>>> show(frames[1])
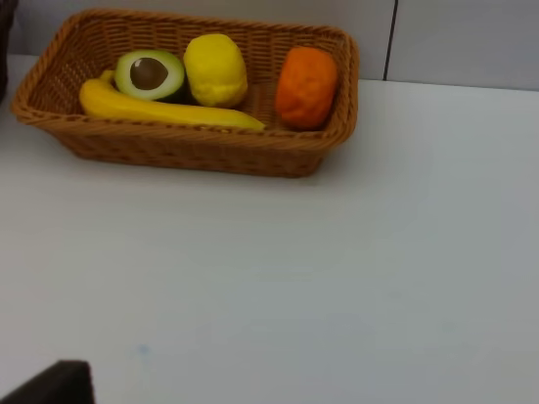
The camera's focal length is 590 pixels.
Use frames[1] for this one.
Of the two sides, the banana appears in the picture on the left.
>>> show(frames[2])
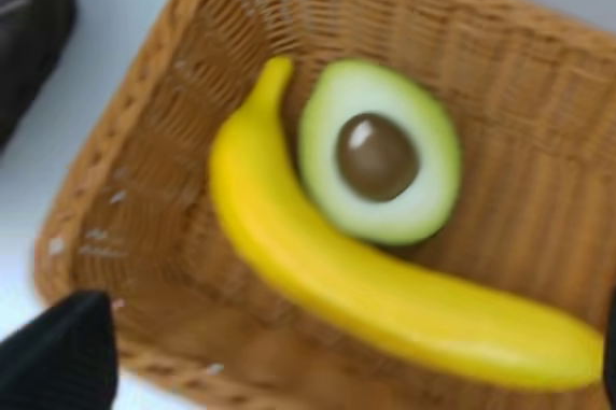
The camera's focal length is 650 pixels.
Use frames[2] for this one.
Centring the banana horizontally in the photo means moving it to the left.
